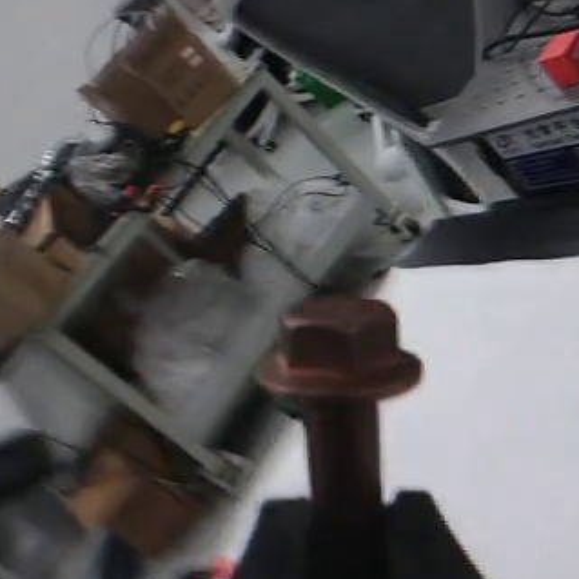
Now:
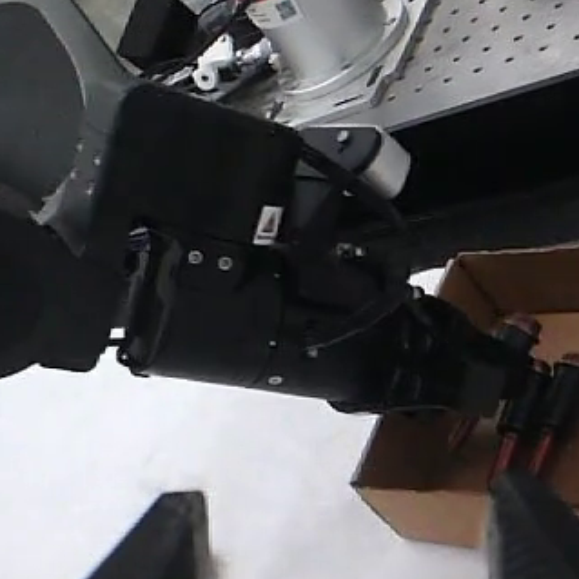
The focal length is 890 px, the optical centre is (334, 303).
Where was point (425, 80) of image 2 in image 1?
out of view
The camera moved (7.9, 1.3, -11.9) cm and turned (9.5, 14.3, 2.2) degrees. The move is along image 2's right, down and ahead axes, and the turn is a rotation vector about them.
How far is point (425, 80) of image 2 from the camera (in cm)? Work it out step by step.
Same point in image 1: out of view, so can't triangulate
Depth ≈ 69.0 cm
